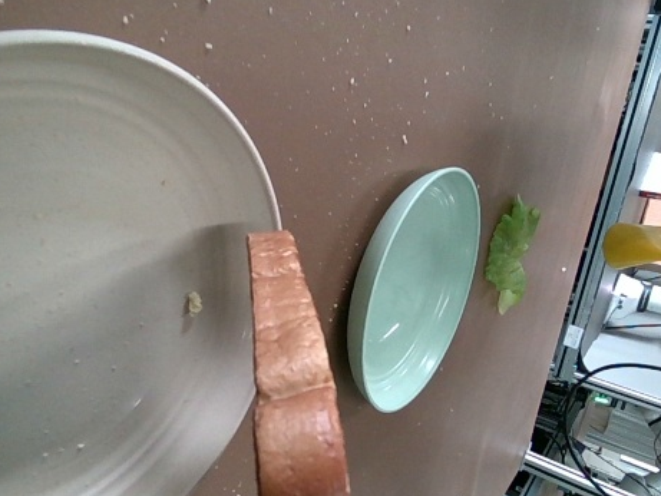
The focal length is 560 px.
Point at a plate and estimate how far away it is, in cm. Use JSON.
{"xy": [415, 277], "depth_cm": 47.4}
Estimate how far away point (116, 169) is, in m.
0.20
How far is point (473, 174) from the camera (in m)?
0.54
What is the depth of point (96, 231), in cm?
20.4
